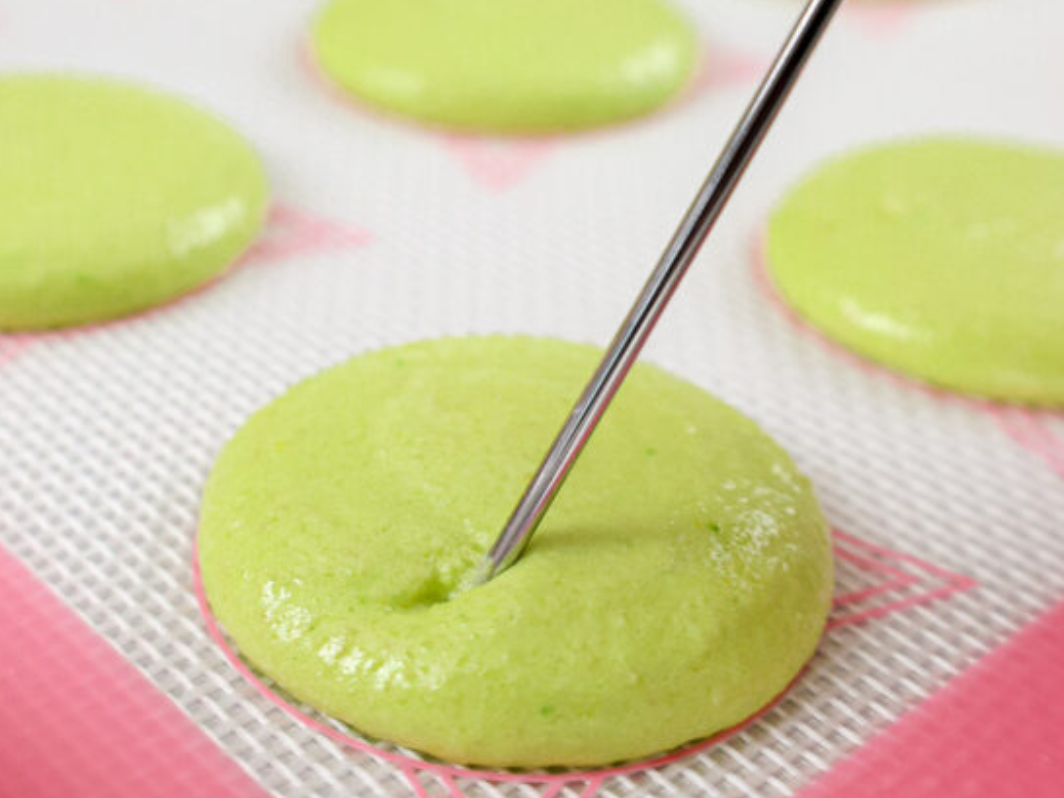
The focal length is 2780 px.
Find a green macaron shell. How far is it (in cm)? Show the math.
Position in the image: (572, 613)
Opposite edges: (200, 523), (830, 596)
Size in the image = sqrt((830 - 200)**2 + (596 - 523)**2) = 634 px
True size ~ 4.0 cm
Distance from the camera = focal length * true size / size in the image = 2780 * 4.0 / 634 = 17.5 cm
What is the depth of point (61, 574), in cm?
18.1
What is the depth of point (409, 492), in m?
0.181
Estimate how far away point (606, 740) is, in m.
0.165
